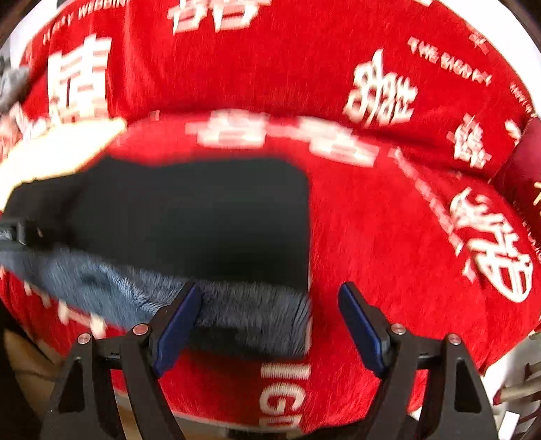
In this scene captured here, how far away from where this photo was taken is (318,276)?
0.634ft

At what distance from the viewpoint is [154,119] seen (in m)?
0.43

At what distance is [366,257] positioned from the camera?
210 millimetres

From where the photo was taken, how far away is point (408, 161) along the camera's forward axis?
16.45 inches

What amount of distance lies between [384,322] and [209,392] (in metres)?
0.15

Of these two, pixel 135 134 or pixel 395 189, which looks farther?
pixel 135 134

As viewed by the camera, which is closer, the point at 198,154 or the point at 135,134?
the point at 198,154

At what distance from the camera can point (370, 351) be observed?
6.7 centimetres

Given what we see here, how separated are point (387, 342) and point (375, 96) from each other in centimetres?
49.4

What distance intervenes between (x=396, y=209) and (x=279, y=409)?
280 mm

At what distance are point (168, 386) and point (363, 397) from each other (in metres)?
0.17

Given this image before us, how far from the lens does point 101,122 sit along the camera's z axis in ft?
1.41

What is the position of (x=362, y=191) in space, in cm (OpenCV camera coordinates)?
(12.8, -4.0, 28.3)

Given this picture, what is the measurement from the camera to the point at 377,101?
1.283 feet

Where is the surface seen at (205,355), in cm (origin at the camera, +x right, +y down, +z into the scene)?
(-5.4, 11.1, 14.7)

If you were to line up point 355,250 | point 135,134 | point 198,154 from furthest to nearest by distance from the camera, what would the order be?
point 135,134 → point 198,154 → point 355,250

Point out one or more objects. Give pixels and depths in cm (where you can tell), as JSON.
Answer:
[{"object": "red plush cover", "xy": [398, 235], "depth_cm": 23.6}, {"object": "dark red cushion", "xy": [528, 171]}, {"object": "pants", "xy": [190, 221]}, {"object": "waistband", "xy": [239, 316]}]

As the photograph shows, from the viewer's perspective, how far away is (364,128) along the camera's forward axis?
1.463ft
